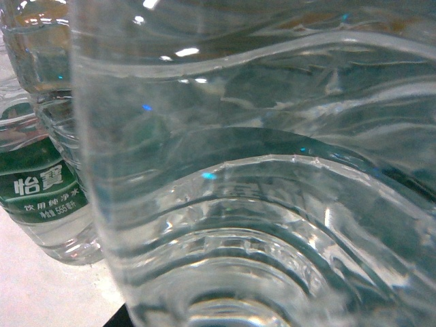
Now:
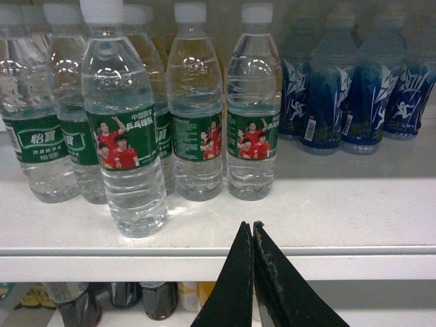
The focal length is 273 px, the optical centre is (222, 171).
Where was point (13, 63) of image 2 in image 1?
out of view
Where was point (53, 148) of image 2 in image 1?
[63, 197]
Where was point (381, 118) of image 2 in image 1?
out of view
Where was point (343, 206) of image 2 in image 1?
out of view
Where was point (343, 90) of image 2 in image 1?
out of view
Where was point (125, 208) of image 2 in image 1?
out of view
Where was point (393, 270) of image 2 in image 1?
out of view
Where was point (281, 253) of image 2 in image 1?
on the gripper
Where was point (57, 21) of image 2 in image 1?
out of view
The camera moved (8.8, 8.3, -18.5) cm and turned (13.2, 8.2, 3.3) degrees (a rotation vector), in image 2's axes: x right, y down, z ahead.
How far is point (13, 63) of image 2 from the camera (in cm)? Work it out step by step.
Match in image 1: out of view, so can't triangulate
Depth by eye ≈ 27.6 cm
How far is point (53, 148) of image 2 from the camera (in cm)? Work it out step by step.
Match in image 1: (63, 197)
Lens distortion: small
Corrected for the turn = (63, 197) rotated by (-13.2, -8.2, -3.3) degrees = (-2, 282)
Disparity in y = 282 − 148 = 134 px
Pixels from centre = 282 − 171 = 111 px
Depth = (focal length × move down − pixels from centre × move ahead) ÷ disparity = (273 × 8.3 − 111 × (-18.5)) ÷ 134 = (2265.9 − (-2053.5)) ÷ 134 = 4319.4 ÷ 134 = 32.2 cm
